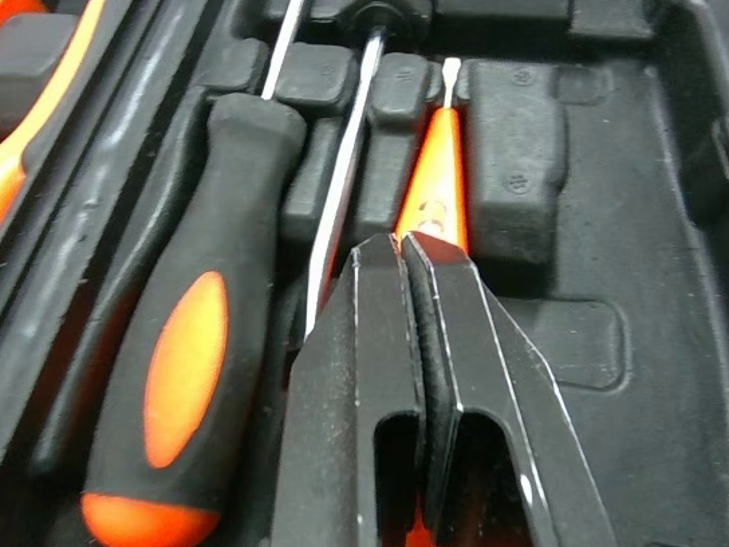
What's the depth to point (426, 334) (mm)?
67 millimeters
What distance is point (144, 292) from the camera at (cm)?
9.3 centimeters
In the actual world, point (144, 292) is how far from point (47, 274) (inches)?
0.7 inches
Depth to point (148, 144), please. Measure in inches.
4.2 inches
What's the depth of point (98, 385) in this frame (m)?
0.092 meters
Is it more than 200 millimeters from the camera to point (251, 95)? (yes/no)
no
